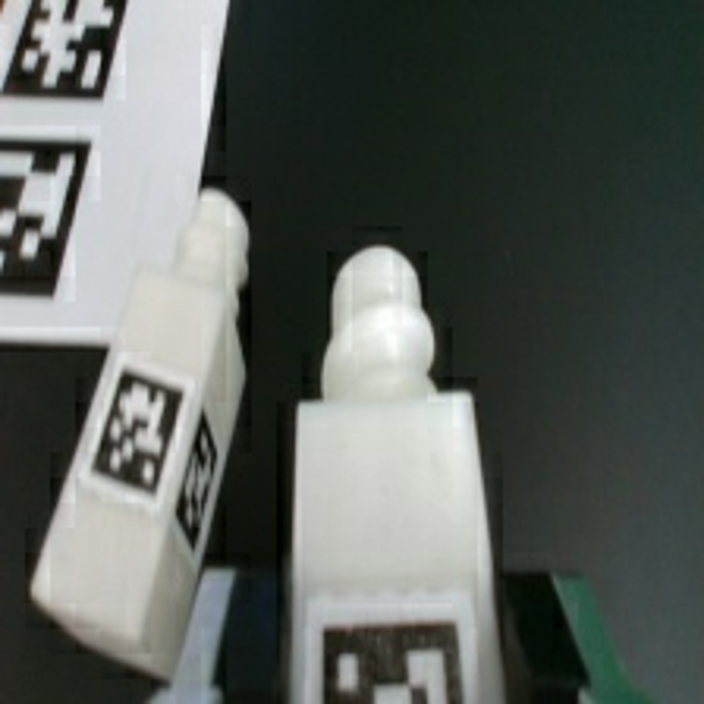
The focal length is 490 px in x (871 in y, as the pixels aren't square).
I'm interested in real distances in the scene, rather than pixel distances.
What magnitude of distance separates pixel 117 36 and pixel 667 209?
24.3 cm

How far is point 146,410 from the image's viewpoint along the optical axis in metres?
0.140

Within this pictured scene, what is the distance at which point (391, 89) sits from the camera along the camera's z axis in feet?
0.725

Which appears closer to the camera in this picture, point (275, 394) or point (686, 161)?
point (275, 394)

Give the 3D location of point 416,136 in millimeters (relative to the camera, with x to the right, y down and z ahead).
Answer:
(25, -51, 213)

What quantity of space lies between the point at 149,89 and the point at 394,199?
0.112m

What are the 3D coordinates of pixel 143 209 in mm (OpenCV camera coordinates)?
(-86, -31, 199)

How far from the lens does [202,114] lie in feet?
0.707

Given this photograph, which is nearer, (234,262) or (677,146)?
(234,262)

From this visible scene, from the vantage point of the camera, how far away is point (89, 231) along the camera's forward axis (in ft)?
0.643

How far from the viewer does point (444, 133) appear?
21.3 centimetres

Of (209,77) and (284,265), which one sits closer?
(284,265)

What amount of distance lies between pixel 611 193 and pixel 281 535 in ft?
0.500

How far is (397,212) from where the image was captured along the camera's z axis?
200mm

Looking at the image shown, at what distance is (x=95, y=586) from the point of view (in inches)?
4.94

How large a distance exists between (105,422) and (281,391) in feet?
0.186

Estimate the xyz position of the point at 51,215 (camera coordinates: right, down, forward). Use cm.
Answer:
(-12.1, -2.9, 19.8)

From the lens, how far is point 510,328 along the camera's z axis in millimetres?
184

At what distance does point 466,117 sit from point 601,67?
66mm

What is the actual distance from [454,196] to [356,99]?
0.051 meters

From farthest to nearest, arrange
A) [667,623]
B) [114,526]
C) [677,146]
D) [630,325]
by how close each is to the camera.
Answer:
[677,146] → [630,325] → [667,623] → [114,526]

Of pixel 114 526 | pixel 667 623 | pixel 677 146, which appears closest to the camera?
pixel 114 526

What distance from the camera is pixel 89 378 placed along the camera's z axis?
0.579 ft
